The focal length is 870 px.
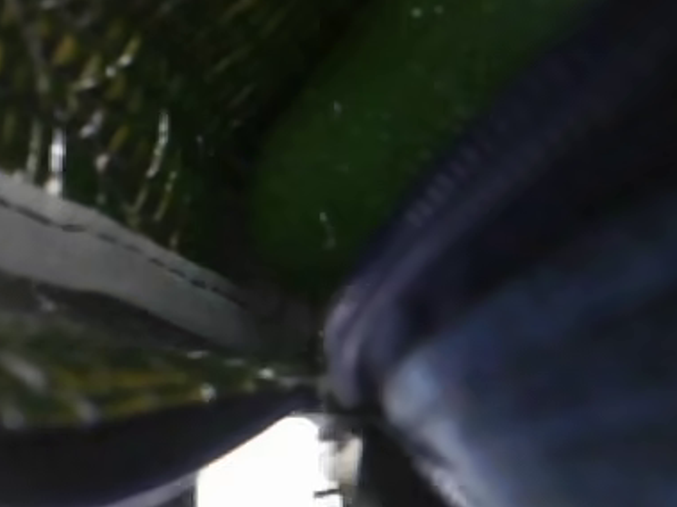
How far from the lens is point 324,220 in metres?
0.117

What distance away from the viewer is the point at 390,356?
114 mm

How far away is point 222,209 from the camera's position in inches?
4.62

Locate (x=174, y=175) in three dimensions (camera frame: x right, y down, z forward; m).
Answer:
(-0.021, -0.010, 0.109)

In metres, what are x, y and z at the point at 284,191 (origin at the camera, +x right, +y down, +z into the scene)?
(-0.007, -0.008, 0.118)

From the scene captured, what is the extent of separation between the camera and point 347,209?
11.6 cm

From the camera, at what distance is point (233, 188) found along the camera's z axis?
0.389 feet

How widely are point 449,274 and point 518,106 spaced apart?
0.022 metres

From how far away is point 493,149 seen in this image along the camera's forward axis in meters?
0.109

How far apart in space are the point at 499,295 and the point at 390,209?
0.018 metres

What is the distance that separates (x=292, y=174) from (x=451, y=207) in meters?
0.022

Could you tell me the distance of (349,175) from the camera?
0.116m

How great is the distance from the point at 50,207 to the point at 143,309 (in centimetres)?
1.9

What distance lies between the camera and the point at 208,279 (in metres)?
0.115

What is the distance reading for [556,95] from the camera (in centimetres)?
10.7

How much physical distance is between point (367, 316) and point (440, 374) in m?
0.012

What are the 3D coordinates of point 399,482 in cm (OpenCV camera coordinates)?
(0.6, 2.5, 9.4)
